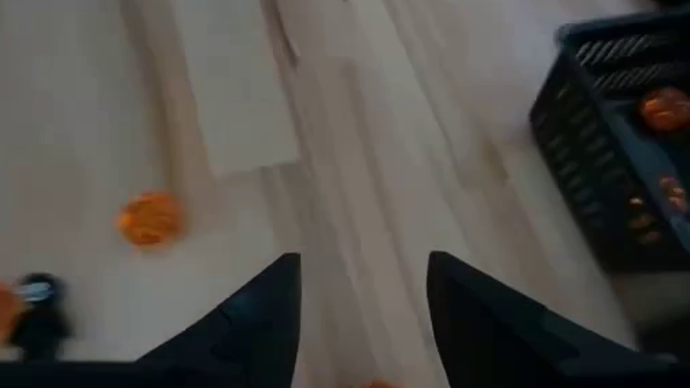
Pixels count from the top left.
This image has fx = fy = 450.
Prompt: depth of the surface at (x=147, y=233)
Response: 0.170 metres or so.

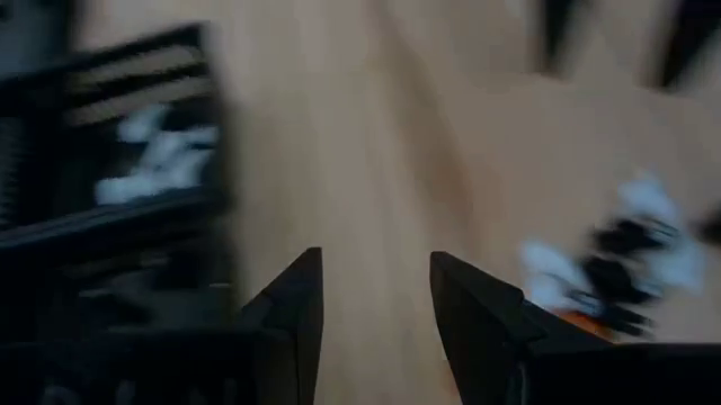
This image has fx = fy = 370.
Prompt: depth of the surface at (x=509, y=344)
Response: 0.065 metres or so.

